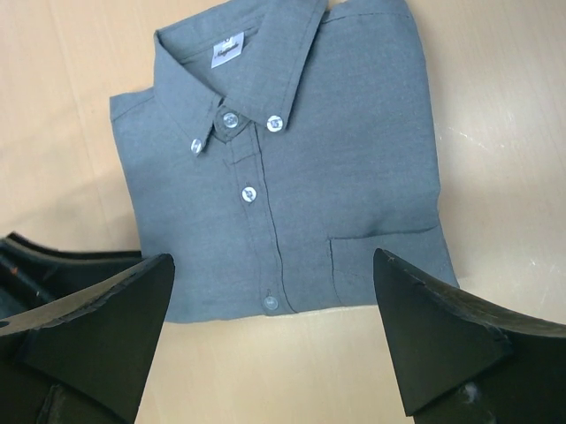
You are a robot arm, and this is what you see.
Could you check which is nearer to the camera, point 450,314 or point 375,13? Answer: point 450,314
how far away is point 65,276 from the camera in this shot
Roughly is fine. Answer: about 25 cm
Measured from the camera, is point 62,16 farther than point 256,392? True or false? Answer: true
What is the true 3D distance from point 65,276 to point 375,13? Roughly is fine. Answer: about 28 cm
What's the as-the-crow-flies distance from point 229,185 to point 62,16? Roughly is fine. Answer: about 29 cm
